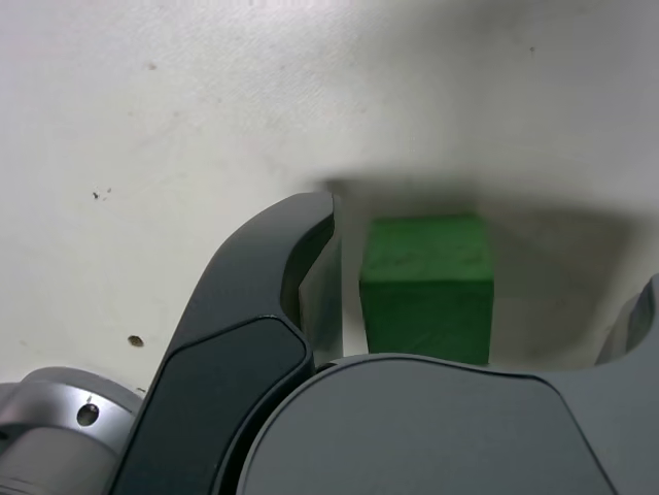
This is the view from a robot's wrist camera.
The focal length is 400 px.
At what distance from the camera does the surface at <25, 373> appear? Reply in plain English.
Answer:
About 0.253 m.
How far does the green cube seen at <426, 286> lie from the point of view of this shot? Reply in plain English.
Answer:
It's roughly 0.114 m from the lens.
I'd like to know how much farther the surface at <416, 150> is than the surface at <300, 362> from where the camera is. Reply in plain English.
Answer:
0.066 m.
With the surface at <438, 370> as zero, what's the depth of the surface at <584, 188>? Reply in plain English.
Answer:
0.071 m more distance.
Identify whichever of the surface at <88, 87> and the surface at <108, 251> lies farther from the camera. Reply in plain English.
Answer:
The surface at <108, 251>, I'd say.
